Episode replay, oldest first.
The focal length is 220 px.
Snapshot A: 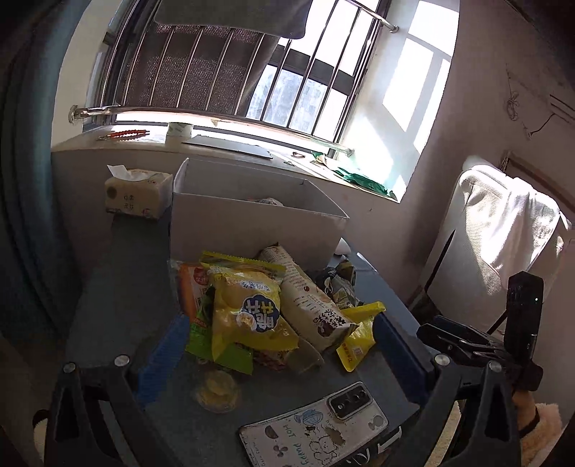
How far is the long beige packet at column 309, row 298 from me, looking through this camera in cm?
~26.1 cm
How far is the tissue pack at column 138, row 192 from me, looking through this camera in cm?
~34.9 cm
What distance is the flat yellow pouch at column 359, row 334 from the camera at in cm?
~27.7 cm
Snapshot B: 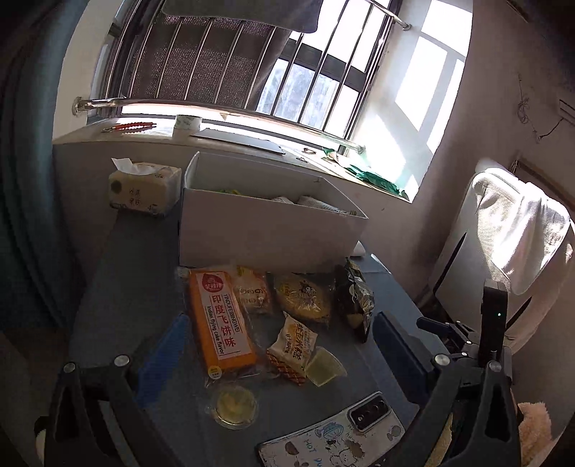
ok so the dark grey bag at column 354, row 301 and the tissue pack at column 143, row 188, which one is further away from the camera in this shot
The tissue pack
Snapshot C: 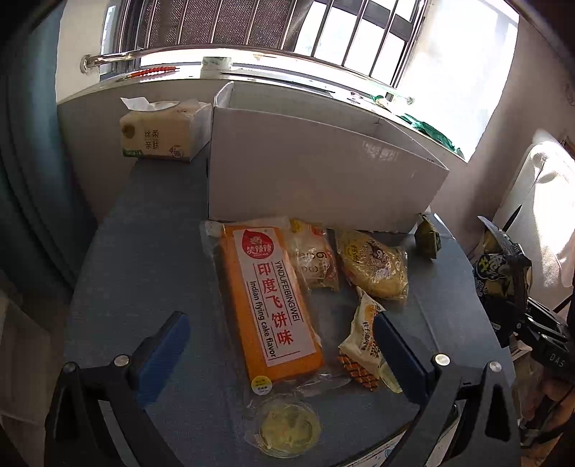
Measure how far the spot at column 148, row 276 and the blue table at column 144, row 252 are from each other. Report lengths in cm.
~2.9 cm
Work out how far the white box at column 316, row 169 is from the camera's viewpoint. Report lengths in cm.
~19.6 cm
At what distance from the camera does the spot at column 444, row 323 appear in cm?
~20.4 cm
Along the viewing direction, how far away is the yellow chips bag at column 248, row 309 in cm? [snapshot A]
~20.8 cm
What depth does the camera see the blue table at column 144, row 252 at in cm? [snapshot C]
~18.1 cm
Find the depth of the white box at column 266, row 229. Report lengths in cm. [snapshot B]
~29.7 cm
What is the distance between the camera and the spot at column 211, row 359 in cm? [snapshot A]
~18.4 cm
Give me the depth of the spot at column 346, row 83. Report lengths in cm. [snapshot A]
~88.0 cm
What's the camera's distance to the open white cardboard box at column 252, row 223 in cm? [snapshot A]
~31.4 cm
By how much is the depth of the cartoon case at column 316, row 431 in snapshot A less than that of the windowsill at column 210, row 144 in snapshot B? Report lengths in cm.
31.9 cm
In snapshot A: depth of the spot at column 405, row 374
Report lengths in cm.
~7.0 cm
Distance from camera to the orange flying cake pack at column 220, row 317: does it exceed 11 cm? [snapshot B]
Yes
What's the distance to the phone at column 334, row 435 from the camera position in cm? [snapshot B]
~15.5 cm
